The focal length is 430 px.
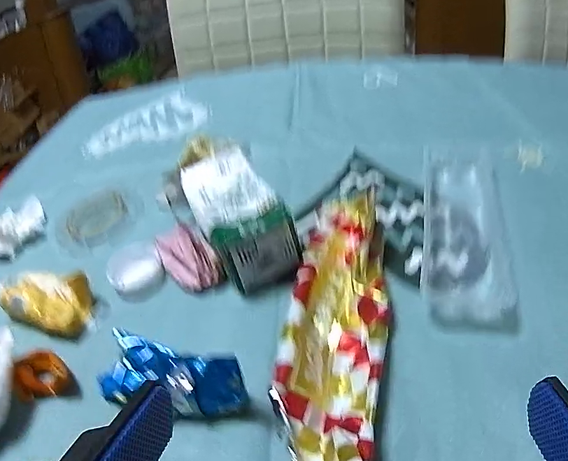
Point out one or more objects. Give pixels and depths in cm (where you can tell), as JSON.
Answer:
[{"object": "clear plastic tray", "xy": [464, 246]}, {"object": "green-white carton", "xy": [247, 218], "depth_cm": 26.6}, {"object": "long red-yellow snack bag", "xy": [338, 337], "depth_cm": 21.6}, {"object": "blue foil wrapper", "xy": [177, 376], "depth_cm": 19.6}]

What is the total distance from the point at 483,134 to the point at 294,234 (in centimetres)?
24.4

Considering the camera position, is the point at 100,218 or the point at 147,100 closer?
the point at 100,218

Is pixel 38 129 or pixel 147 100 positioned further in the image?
pixel 38 129

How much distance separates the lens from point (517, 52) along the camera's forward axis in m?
0.661

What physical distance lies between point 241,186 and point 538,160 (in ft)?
0.869

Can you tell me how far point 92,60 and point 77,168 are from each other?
8.171 feet

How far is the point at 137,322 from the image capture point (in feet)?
0.870

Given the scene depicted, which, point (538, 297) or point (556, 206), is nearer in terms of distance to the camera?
point (538, 297)

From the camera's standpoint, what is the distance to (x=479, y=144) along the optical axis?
0.370 metres

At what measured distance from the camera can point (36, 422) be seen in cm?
21.4

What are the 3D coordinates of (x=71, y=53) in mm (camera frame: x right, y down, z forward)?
(-1192, -978, 2028)

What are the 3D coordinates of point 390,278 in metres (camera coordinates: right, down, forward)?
(0.066, 0.029, 0.260)

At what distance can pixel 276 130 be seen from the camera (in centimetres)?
43.8

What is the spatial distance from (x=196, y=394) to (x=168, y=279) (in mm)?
114

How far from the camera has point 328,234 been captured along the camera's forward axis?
270mm

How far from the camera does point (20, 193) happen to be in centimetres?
44.9

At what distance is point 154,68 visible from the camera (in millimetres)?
2800
